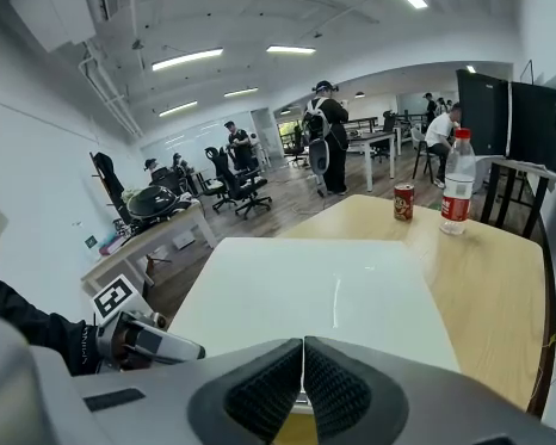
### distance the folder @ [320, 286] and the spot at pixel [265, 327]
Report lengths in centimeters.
about 9.5 centimeters

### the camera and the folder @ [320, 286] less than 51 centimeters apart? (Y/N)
Y

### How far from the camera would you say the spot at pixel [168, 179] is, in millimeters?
about 3015 millimeters

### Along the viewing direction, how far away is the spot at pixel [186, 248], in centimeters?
about 259.9 centimeters

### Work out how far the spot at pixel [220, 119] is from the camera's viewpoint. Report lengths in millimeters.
about 5440 millimeters

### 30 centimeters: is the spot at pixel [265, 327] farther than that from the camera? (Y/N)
N

